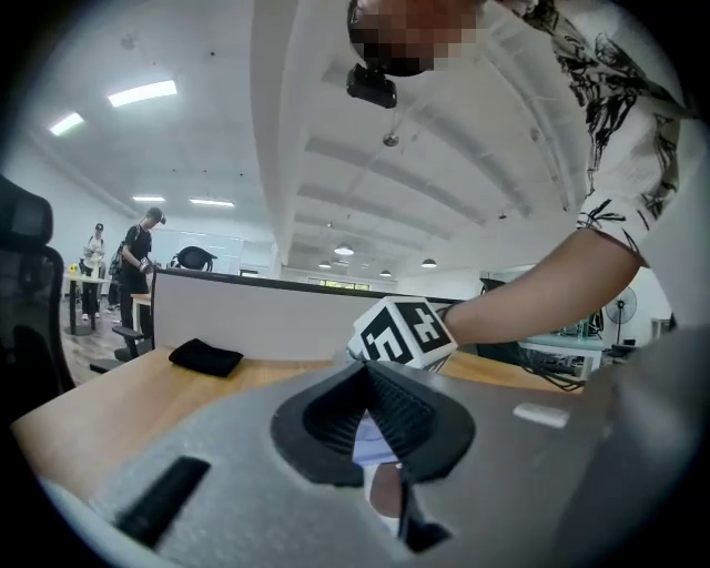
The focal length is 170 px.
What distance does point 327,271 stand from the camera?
721.6 centimetres

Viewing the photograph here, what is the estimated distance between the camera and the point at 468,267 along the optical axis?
5.33 m

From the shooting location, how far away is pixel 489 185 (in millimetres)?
3048

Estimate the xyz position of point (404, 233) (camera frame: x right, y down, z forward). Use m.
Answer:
(1.558, -1.689, 5.823)

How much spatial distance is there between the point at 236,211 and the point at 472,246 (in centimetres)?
767.0

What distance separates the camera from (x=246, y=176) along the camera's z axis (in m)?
3.34

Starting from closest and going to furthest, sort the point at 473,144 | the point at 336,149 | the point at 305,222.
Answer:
1. the point at 473,144
2. the point at 336,149
3. the point at 305,222

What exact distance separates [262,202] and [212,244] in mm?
1951

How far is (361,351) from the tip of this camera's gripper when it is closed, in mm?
63

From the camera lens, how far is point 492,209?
12.855ft

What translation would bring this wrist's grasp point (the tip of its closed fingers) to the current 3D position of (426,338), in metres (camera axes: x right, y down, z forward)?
(0.048, -0.004, 0.023)

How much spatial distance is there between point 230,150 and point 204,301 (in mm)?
4107

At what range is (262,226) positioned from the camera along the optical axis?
4508mm

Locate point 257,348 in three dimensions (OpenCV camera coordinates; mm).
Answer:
(-325, 217, 460)

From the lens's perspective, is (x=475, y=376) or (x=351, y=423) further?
(x=475, y=376)

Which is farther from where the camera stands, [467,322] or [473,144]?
[473,144]

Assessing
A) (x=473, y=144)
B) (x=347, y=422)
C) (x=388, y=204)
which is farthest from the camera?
(x=388, y=204)

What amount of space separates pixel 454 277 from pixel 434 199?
3230mm

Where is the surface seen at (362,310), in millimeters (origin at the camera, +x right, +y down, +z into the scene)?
(5, 111, 617)

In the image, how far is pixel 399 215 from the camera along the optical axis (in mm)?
4950

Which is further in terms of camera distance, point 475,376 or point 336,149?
point 336,149

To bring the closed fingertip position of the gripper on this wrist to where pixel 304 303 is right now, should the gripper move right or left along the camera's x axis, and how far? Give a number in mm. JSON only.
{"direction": "left", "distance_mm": 194}

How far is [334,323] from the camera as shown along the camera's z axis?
57.0 cm

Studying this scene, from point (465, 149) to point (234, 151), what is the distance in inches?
176.71

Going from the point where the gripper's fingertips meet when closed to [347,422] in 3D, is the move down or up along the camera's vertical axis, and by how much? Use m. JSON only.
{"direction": "down", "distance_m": 0.026}

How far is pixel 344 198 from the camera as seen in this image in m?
4.32

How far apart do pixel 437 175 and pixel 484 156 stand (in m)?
1.10
